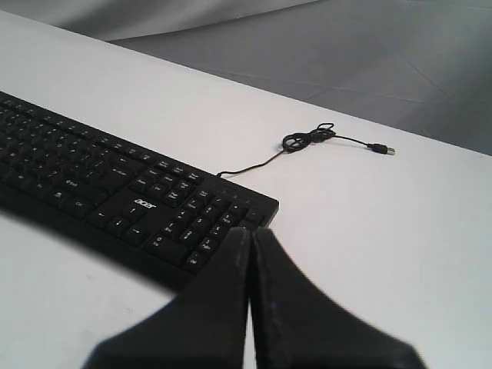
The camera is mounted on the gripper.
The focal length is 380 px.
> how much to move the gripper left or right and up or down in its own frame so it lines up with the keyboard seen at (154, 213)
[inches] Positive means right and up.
-3.4, -3.6
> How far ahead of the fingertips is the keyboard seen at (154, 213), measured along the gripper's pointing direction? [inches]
8.9
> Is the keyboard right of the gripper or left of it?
left
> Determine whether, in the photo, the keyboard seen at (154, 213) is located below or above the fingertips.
above
